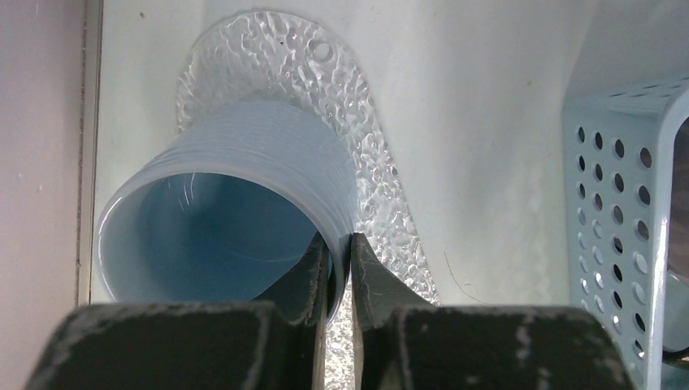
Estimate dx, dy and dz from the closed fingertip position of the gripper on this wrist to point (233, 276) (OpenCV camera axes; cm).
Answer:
(-5.5, 2.1, 2.4)

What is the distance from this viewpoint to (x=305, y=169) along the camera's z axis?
0.429 ft

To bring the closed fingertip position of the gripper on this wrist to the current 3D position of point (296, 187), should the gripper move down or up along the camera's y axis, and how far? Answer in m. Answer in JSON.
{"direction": "up", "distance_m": 0.022}

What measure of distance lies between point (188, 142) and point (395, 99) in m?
0.112

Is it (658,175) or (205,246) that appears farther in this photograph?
(205,246)

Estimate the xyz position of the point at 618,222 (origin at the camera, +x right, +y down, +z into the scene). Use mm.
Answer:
(119, 12, 152)

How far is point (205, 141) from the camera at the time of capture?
0.126m

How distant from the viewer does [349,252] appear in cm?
12.3

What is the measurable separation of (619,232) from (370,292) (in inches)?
5.21

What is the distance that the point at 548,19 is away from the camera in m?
0.174

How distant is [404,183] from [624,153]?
105 mm

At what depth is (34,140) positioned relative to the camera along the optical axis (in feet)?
0.734

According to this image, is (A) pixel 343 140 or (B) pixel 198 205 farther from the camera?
(A) pixel 343 140

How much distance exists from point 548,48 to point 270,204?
0.544 feet

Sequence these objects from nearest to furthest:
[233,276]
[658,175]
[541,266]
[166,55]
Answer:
[658,175], [233,276], [166,55], [541,266]

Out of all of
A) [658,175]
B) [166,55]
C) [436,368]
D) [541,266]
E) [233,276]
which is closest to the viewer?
[436,368]

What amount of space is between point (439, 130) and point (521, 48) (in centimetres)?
5.8

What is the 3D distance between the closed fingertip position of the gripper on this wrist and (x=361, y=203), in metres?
0.068

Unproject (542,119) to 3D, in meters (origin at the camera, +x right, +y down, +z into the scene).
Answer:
(0.107, -0.042, 0.190)

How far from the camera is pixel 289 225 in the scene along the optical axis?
187 millimetres

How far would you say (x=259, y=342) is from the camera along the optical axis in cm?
3.2

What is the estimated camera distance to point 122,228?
132mm

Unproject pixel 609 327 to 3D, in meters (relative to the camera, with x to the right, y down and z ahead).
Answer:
(0.133, 0.067, 0.175)

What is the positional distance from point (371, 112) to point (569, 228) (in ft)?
0.442

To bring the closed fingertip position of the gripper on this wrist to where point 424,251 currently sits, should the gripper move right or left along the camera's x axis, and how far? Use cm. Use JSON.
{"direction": "right", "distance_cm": 5.1}

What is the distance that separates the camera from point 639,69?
17.8 cm

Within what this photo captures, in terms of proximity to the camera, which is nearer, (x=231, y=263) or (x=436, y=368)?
(x=436, y=368)
